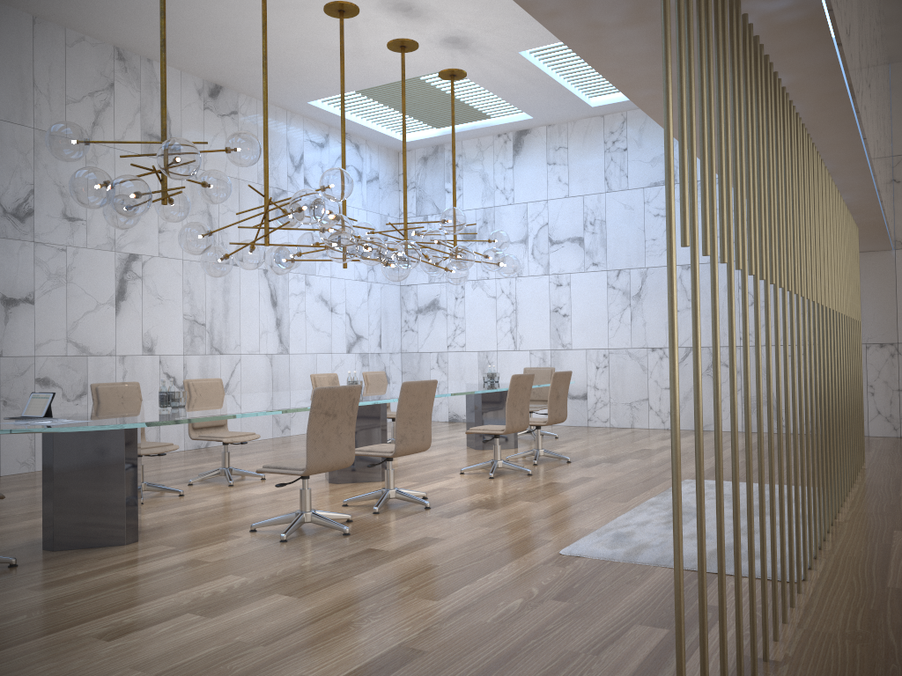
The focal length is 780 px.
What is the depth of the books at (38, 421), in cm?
458.6
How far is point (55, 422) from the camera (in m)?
4.481
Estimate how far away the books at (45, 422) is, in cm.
452.7
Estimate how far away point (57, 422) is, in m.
4.481
